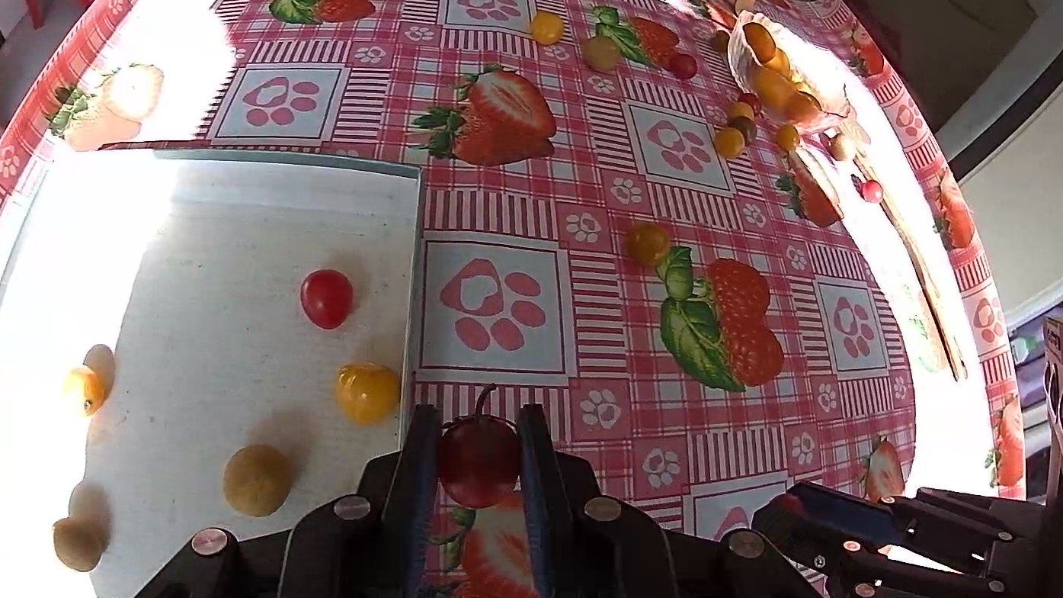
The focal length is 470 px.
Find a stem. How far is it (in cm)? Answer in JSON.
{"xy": [482, 400], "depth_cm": 19.2}
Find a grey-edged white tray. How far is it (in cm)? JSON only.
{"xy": [411, 265], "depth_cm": 20.9}
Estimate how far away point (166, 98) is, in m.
0.23
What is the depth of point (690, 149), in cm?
28.0
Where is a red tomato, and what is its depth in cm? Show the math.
Location: (327, 297)
Opposite edges: (326, 268), (326, 329)
Size in pixels = 329 - 268 = 61 px
Actual size ~ 2.5 cm
Depth = focal length * actual size / size in pixels = 470 * 2.5 / 61 = 19.3 cm
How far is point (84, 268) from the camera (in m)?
0.18
